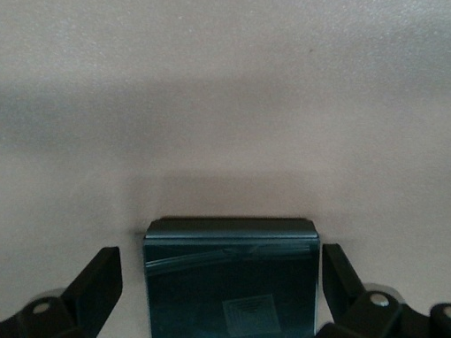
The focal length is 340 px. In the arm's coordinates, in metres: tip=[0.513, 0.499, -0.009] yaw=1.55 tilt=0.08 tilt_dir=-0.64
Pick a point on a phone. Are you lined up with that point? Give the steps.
Phone: at (232, 276)
Going straight down, the gripper lands at: (221, 251)
Error right in the image ≈ 0.007 m
Error up in the image ≈ 0.004 m
Image right, in the arm's axes = (cos(yaw), sin(yaw)) = (cos(1.55), sin(1.55)) = (0.021, 1.000)
Image up, in the arm's axes = (-sin(yaw), cos(yaw)) = (-1.000, 0.021)
Move = error right * image right + error up * image up = 0.007 * (0.021, 1.000) + 0.004 * (-1.000, 0.021) = (-0.004, 0.007) m
Goal = tip + move = (0.513, 0.499) + (-0.004, 0.007) = (0.509, 0.506) m
Length of the move = sqrt((-0.004)^2 + 0.007^2) = 0.008 m
Lined up (within 0.02 m)? 0.008 < 0.02, so yes
